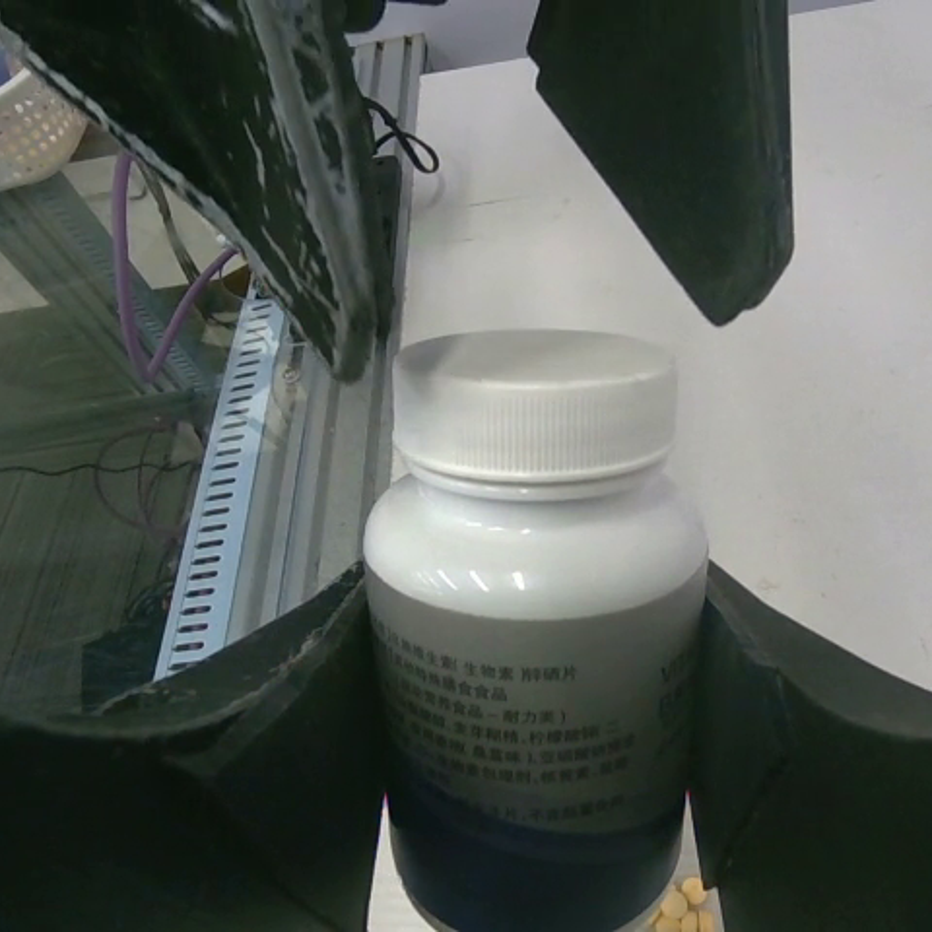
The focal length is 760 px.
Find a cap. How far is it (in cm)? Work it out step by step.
Pixel: (501, 406)
Endpoints: (395, 406), (674, 406)
Size in pixels = 674 - 395 = 279 px
Real size ≈ 3.6 cm
Depth = focal length × real size / size in pixels = 760 × 3.6 / 279 = 9.8 cm
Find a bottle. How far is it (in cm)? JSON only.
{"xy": [536, 554], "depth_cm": 9.1}
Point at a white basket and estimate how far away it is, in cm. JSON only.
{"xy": [10, 136], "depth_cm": 65.1}
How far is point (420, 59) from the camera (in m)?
0.731
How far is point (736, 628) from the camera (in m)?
0.099
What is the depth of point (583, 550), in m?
0.092
